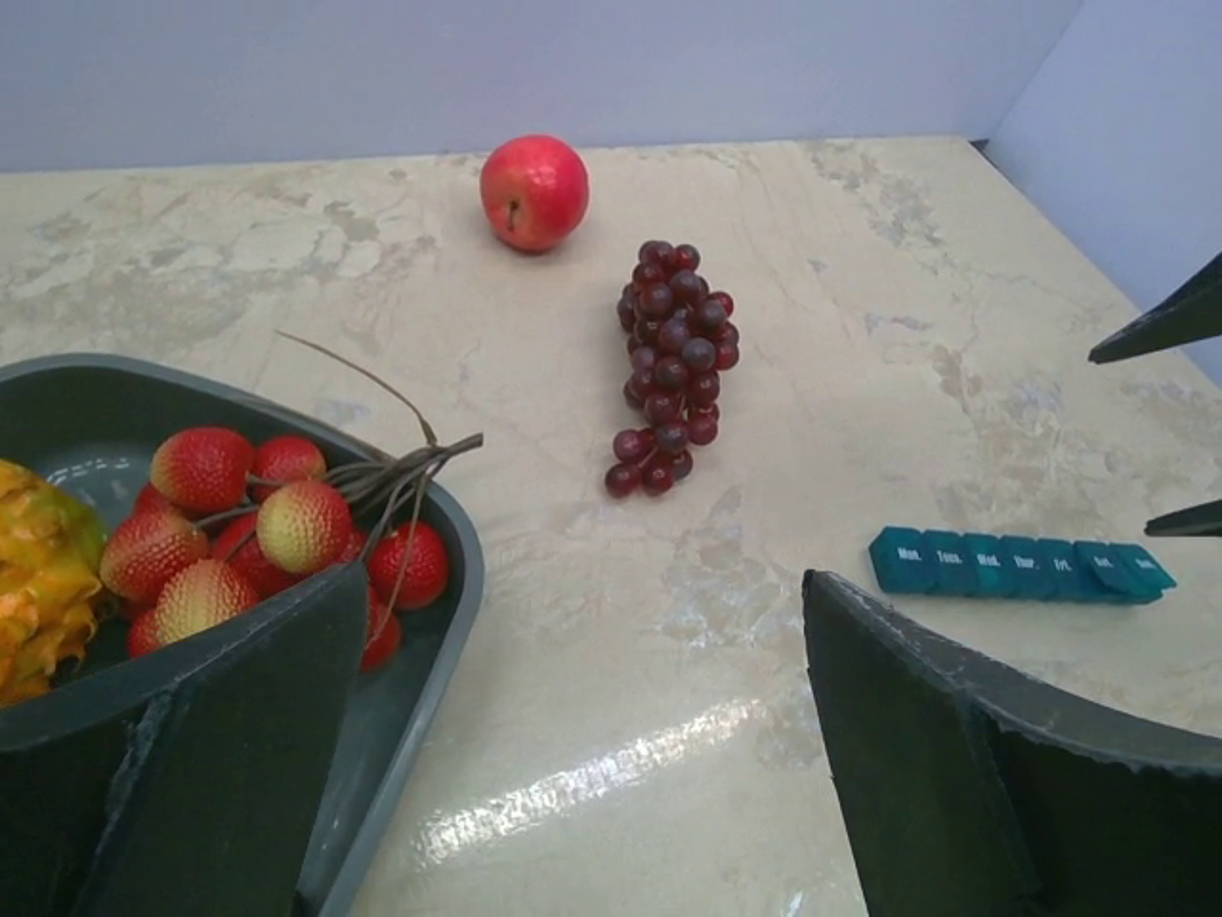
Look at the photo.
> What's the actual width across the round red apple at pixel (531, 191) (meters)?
approximately 0.076 meters
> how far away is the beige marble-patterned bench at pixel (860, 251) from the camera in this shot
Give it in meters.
approximately 0.672 meters
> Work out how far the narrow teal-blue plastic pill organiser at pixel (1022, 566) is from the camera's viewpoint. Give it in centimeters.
approximately 46.8 centimeters
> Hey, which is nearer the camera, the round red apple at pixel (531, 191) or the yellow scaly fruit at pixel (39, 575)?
the yellow scaly fruit
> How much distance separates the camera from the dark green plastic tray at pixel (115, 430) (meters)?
approximately 0.374 meters
